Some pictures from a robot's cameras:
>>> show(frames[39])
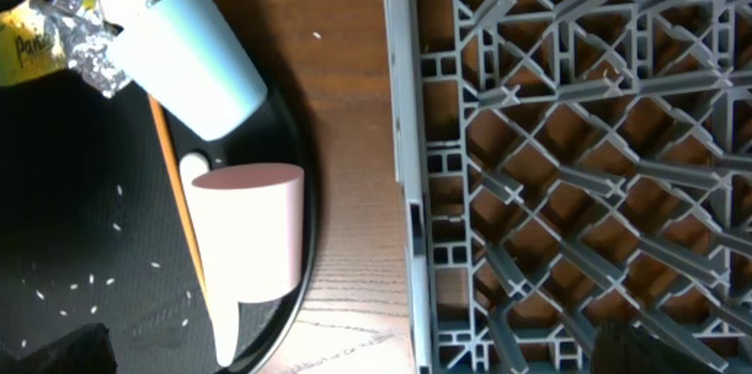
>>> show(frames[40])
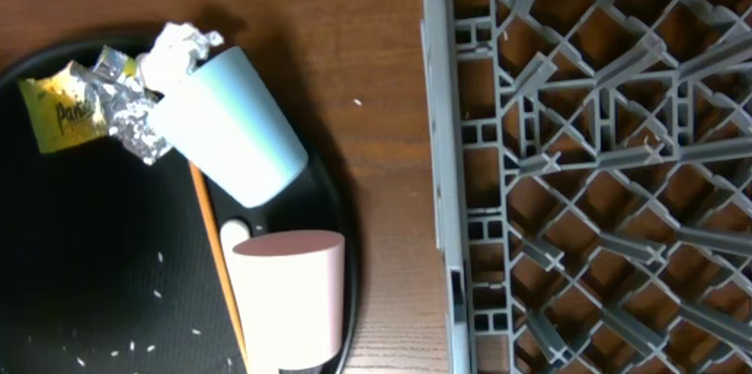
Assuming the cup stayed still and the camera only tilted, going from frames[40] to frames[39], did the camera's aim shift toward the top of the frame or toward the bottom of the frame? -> toward the bottom of the frame
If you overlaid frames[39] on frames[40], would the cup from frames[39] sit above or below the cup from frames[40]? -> above
